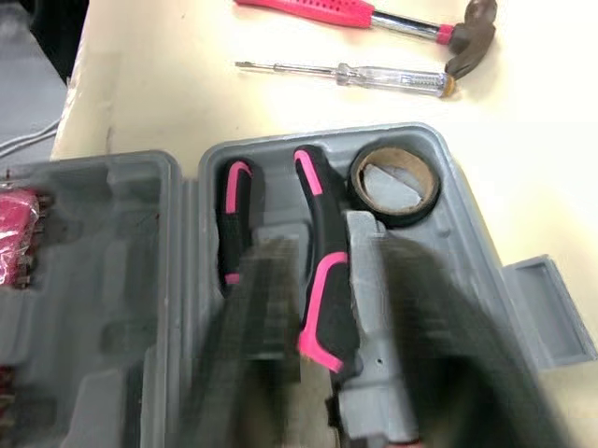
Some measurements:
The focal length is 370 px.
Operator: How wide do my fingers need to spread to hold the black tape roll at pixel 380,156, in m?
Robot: 0.042m
